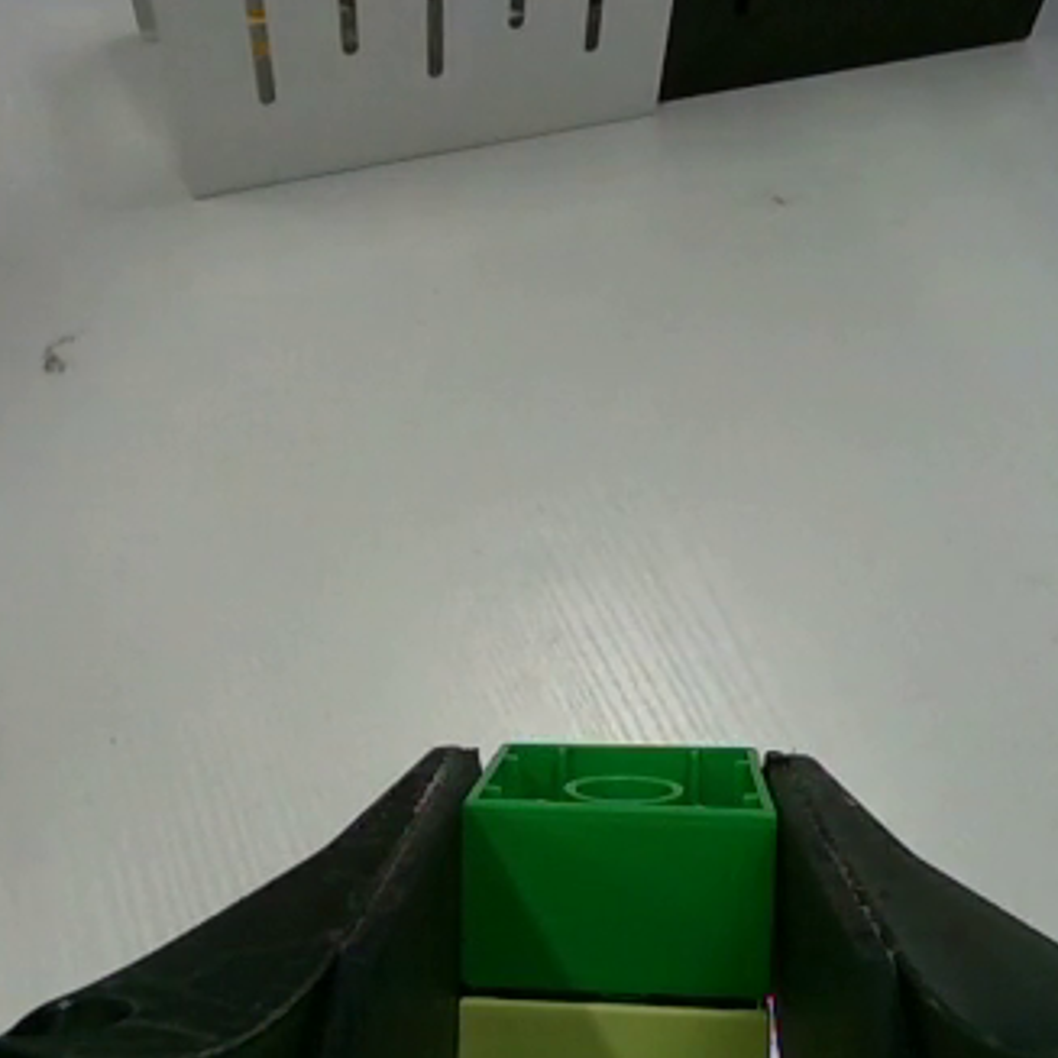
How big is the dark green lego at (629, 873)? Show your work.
Real span ≈ 3.0 cm
Opposite edges: (463, 870), (770, 876)
Span in the image = sqrt((770 - 463)^2 + (876 - 870)^2) = 307 px
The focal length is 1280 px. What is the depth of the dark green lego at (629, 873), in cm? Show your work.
Depth = focal length * real span / span in the image = 1280 * 3.0 / 307 = 12.5 cm
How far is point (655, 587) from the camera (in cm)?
39.5
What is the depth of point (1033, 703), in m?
0.39
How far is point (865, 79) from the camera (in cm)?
55.1
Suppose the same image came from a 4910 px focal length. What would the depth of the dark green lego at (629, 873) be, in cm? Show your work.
Depth = focal length * real span / span in the image = 4910 * 3.0 / 307 = 48.0 cm
